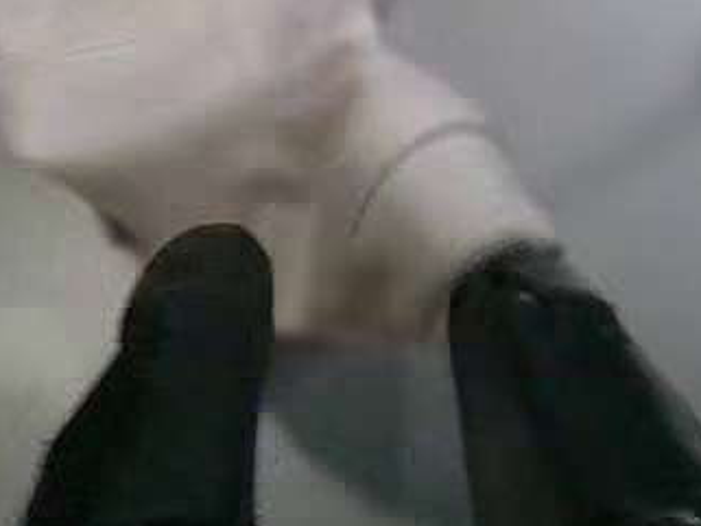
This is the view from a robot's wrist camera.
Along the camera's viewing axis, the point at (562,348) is 7.4cm out.
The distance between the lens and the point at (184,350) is 7.2cm.
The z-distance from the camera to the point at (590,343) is 7.4cm.
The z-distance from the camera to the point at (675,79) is 19.4cm.
